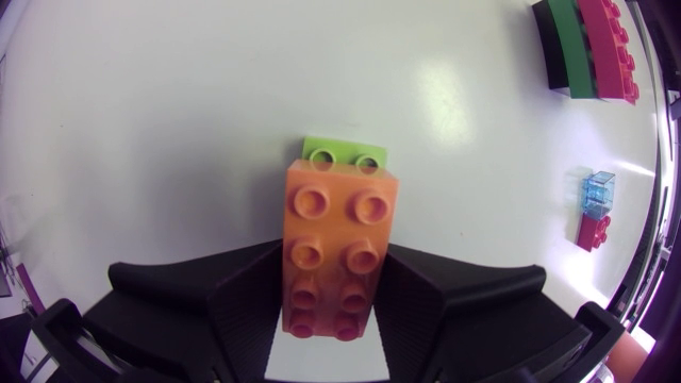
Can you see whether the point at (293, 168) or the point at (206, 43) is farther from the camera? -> Out of the point at (293, 168) and the point at (206, 43), the one further from the camera is the point at (206, 43).
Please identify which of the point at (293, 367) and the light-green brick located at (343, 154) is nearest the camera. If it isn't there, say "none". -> Of the point at (293, 367) and the light-green brick located at (343, 154), the camera is closer to the light-green brick located at (343, 154).
